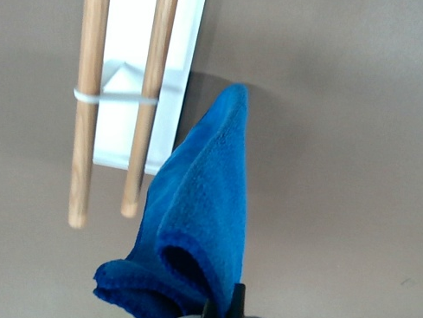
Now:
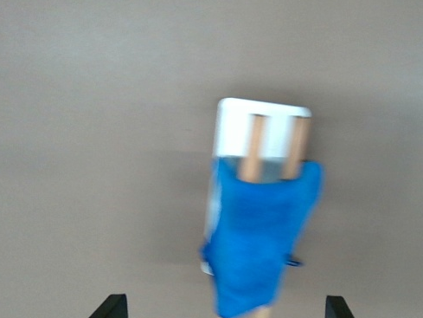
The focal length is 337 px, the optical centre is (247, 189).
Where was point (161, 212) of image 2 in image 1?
[16, 69]
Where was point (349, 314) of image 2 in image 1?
on the gripper
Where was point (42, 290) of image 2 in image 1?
out of view
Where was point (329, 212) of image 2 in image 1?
hidden
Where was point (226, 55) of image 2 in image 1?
out of view
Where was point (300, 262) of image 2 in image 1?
hidden
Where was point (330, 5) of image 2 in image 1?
out of view
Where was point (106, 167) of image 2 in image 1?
out of view
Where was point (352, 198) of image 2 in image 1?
[260, 87]
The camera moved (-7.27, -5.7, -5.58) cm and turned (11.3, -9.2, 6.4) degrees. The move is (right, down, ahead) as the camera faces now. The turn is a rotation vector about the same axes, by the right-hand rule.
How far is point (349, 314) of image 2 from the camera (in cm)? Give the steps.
Same point in image 1: it moves with the camera, so can't triangulate
Depth ~ 13.3 cm
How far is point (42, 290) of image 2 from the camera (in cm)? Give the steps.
Same point in image 1: out of view, so can't triangulate
Depth ~ 47.5 cm
